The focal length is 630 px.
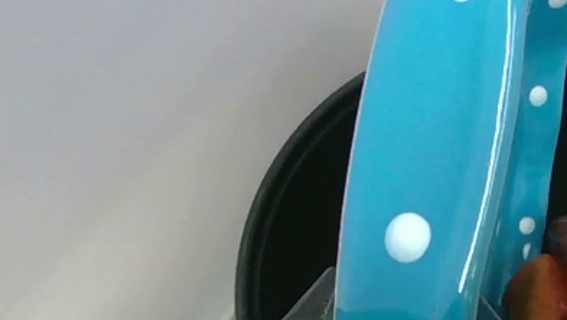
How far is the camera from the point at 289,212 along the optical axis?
11.23 inches

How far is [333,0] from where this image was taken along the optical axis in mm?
475

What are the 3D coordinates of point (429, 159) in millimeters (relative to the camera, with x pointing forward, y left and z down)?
(89, -21, 0)

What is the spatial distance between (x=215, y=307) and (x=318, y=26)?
253mm

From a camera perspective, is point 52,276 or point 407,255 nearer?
point 407,255

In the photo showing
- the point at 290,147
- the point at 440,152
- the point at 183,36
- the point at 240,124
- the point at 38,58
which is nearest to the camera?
the point at 440,152

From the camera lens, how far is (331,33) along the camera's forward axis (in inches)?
19.45

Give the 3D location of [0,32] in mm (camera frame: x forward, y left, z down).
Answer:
(293, 117, -53)

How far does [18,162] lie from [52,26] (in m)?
0.069

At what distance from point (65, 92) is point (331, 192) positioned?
13.9 centimetres

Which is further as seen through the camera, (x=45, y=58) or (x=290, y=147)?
(x=45, y=58)

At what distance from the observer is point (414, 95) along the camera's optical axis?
9.2 centimetres

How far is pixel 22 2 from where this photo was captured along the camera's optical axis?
0.293 m

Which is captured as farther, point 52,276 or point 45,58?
point 52,276

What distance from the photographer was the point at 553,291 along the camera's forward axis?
214 mm

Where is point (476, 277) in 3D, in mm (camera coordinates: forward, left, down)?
(87, -28, 17)

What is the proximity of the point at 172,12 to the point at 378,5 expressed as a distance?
223mm

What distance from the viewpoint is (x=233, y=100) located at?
1.439 feet

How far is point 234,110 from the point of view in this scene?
44.5 centimetres

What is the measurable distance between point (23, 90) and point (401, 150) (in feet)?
0.857

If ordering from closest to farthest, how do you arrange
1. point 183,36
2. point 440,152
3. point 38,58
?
point 440,152 → point 38,58 → point 183,36

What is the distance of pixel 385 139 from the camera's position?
0.305 feet
